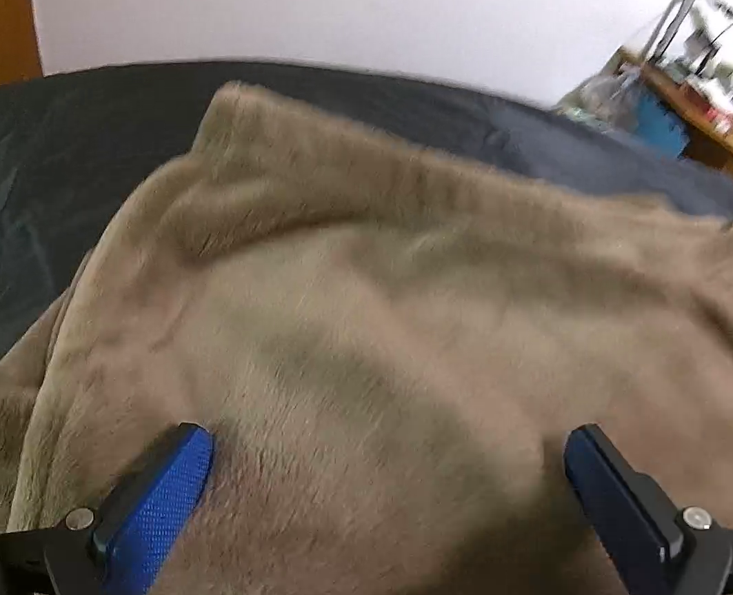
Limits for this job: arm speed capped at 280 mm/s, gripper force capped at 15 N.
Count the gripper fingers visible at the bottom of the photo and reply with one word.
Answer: Two
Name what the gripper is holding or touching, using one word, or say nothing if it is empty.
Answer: Nothing
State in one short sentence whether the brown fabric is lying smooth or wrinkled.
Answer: The brown fabric is wrinkled.
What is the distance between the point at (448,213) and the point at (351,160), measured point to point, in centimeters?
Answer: 4.1
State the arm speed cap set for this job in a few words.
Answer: 280 mm/s
